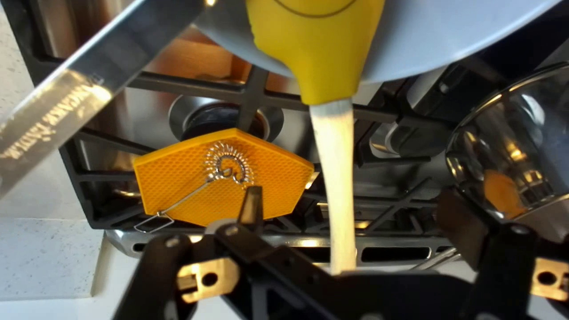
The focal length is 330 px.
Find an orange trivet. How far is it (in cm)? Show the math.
Location: (186, 191)
Endpoints: (138, 186), (313, 166)
Apparent size = sqrt((313 - 138)**2 + (186 - 166)**2) = 176 px
True size ~ 16.7 cm
Depth = focal length * true size / apparent size = 330 * 16.7 / 176 = 31.3 cm
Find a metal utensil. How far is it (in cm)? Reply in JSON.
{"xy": [80, 98], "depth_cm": 13.4}
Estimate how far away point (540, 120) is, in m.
0.23
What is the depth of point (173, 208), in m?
0.35
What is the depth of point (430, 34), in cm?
16.9
